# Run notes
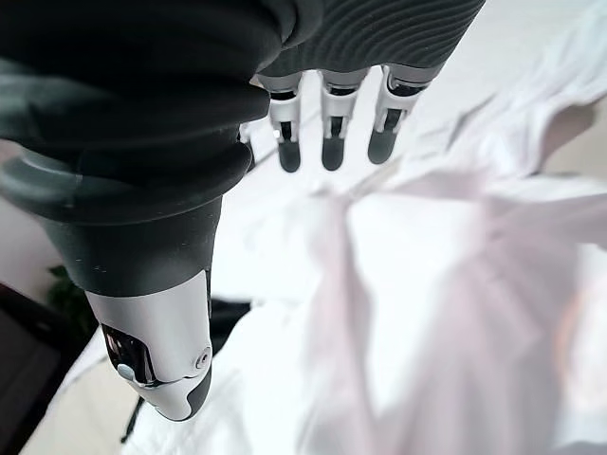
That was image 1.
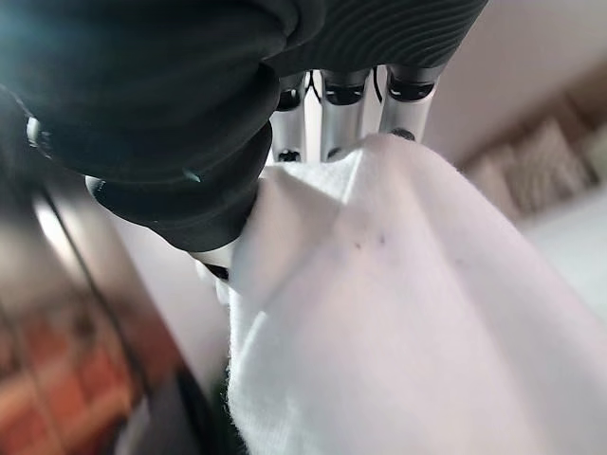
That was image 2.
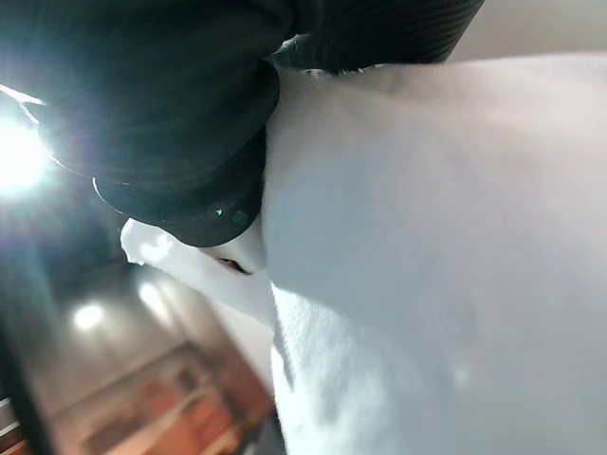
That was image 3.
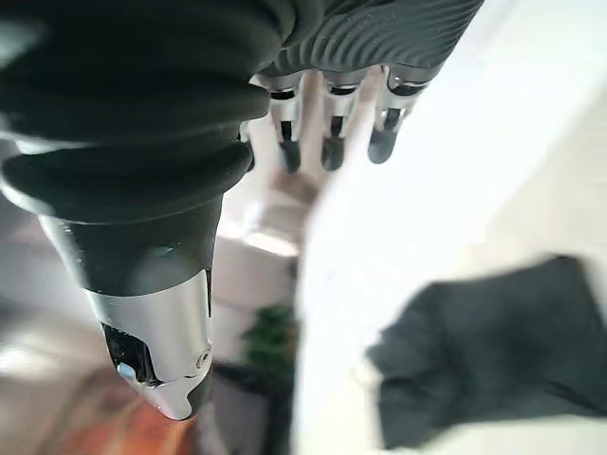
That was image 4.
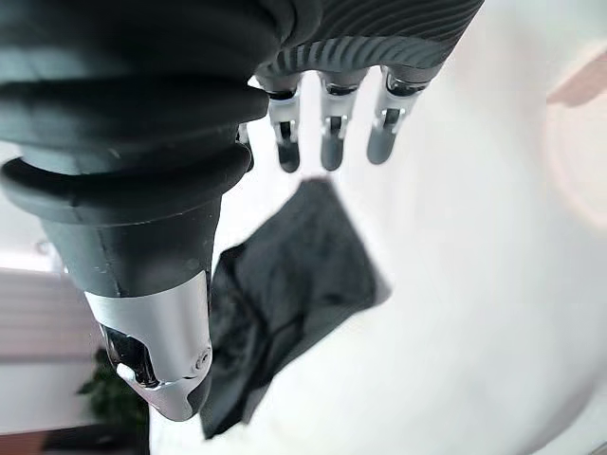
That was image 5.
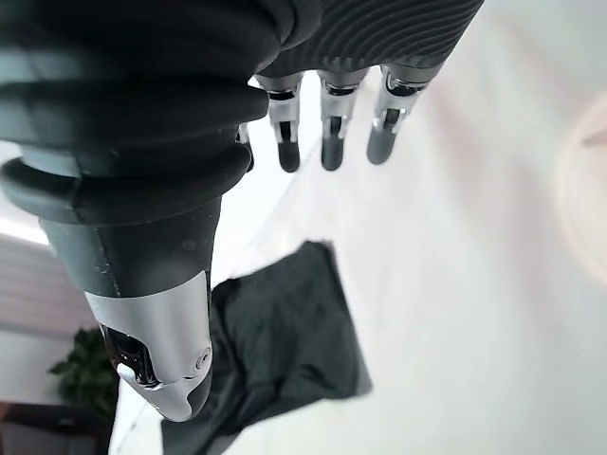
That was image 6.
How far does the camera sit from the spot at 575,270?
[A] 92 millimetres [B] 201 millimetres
B
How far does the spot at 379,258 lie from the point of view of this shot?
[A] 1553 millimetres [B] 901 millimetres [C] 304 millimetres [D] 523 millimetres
C
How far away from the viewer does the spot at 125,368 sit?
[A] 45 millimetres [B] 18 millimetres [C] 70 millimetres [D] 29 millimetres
C
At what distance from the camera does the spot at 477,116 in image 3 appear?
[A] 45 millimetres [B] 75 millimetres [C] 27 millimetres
B
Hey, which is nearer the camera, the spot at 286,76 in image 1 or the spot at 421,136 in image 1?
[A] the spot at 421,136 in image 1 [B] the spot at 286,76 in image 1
B
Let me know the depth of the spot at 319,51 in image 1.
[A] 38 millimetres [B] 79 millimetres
B
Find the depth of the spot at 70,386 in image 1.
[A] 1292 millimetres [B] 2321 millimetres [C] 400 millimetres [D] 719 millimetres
D
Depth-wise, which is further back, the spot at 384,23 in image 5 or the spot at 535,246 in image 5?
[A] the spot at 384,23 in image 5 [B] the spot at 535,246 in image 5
B
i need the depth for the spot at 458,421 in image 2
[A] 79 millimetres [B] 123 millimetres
A
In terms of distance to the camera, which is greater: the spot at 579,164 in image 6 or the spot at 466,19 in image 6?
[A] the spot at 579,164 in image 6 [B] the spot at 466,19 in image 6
A
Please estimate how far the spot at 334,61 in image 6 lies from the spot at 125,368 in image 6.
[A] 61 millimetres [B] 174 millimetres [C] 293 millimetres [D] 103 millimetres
D
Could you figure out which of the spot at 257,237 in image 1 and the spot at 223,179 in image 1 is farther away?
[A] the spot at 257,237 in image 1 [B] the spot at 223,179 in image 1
A
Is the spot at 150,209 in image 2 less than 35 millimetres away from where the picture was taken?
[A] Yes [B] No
B
